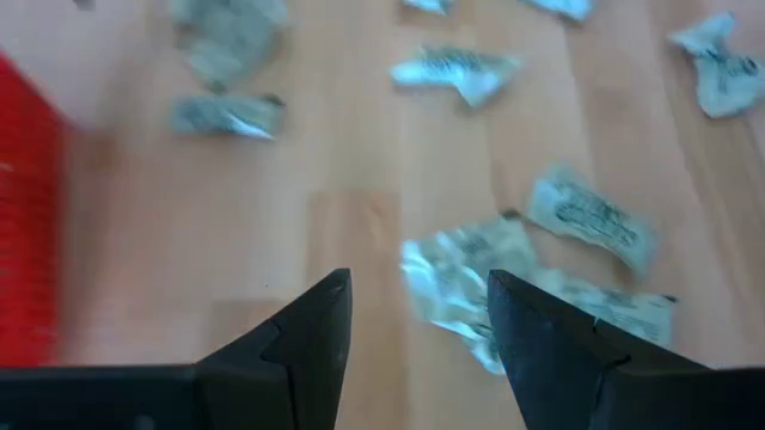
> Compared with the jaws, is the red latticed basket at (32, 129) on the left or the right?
Left for the red latticed basket at (32, 129).
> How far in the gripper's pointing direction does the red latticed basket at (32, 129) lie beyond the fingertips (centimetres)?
Still 8.1 cm.
